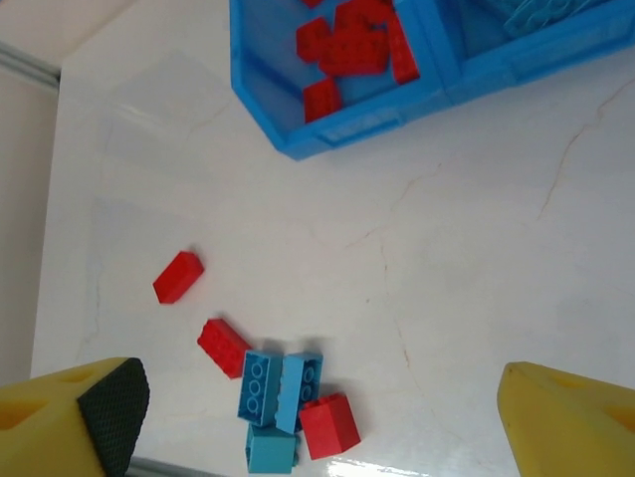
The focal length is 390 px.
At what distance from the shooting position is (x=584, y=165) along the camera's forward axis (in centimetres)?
27.0

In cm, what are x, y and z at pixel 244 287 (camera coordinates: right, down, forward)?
(-7.9, 5.3, 42.4)

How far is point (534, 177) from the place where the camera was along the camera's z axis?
0.29 metres

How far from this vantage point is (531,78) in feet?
0.90

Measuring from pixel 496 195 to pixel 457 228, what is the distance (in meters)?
0.04

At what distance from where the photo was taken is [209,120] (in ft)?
1.64

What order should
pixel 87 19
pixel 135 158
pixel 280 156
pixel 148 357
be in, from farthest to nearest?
pixel 87 19, pixel 135 158, pixel 148 357, pixel 280 156

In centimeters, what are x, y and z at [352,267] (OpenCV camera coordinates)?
(3.2, 2.6, 35.6)

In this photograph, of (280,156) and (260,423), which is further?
(280,156)

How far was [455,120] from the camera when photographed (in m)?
0.33

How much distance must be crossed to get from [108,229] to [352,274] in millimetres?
427

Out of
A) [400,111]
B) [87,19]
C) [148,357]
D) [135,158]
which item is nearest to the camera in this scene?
[400,111]

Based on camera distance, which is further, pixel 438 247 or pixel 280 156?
pixel 280 156

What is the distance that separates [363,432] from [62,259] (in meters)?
0.59

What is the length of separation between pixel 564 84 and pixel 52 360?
2.522 ft

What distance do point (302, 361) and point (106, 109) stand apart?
0.57 metres

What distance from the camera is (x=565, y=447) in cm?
7.0

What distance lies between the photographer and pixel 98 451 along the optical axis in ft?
0.25

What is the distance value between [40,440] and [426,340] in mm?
286

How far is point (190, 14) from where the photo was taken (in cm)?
56.1

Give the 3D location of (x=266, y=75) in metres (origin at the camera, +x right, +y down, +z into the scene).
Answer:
(-0.045, -0.144, 0.343)

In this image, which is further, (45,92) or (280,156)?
(45,92)

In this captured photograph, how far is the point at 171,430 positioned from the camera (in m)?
0.45
